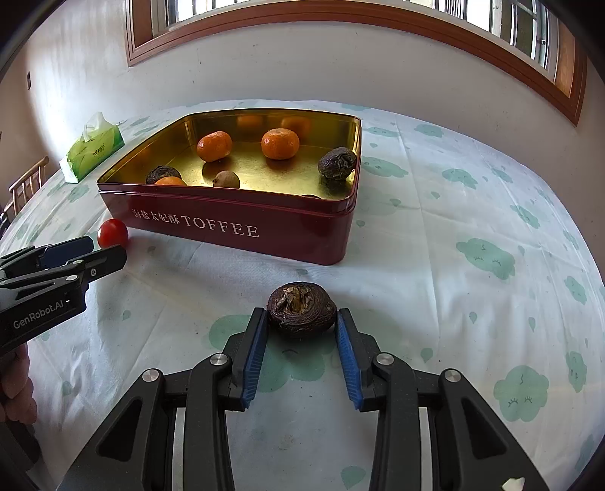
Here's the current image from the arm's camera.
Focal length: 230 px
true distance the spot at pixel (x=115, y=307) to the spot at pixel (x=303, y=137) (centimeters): 27
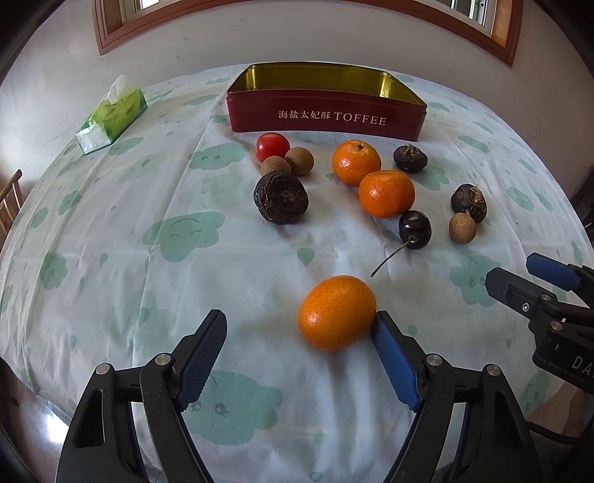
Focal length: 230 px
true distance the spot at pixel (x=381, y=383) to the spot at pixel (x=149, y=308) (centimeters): 15
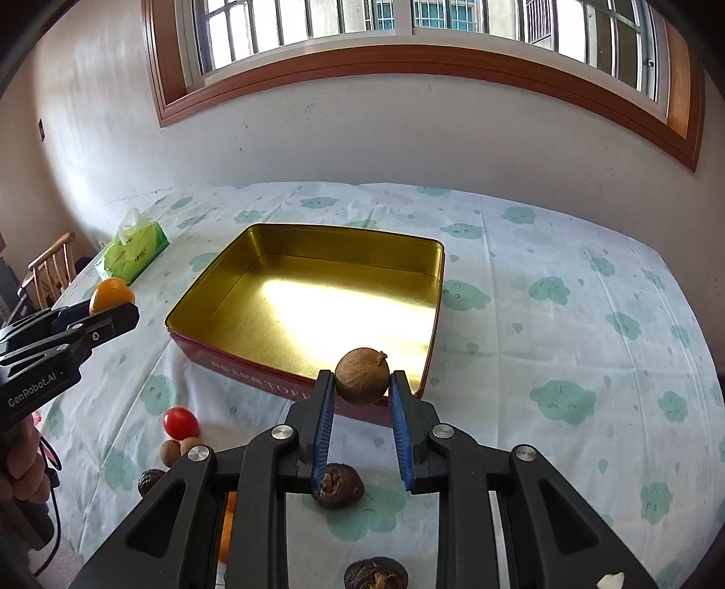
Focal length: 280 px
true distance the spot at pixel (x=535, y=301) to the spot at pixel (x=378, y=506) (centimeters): 26
